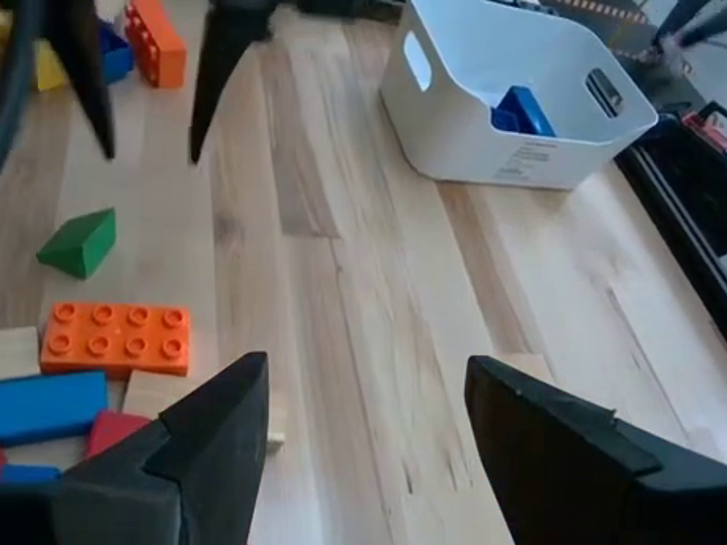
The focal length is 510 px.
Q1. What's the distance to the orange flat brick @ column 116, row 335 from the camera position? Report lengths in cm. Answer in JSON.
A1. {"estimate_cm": 23.8}

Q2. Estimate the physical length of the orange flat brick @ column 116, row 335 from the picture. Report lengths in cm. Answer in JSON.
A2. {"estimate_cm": 6.4}

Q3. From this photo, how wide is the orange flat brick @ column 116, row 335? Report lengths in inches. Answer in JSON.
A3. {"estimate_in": 1.4}

